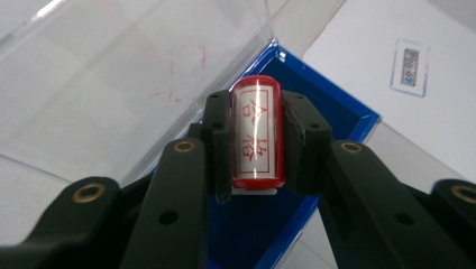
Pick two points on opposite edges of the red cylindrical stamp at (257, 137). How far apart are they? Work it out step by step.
Real size ≈ 4.9 cm
Edges: (257, 75), (257, 189)
Apparent size = 189 − 75 = 114 px
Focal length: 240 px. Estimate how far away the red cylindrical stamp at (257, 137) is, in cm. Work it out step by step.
Depth = focal length × real size ÷ apparent size = 240 × 4.9 ÷ 114 = 10.3 cm
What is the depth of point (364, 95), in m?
0.168
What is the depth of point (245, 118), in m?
0.103
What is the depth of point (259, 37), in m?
0.180
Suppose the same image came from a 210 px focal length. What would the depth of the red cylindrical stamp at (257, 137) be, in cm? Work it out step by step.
Depth = focal length × real size ÷ apparent size = 210 × 4.9 ÷ 114 = 9.0 cm
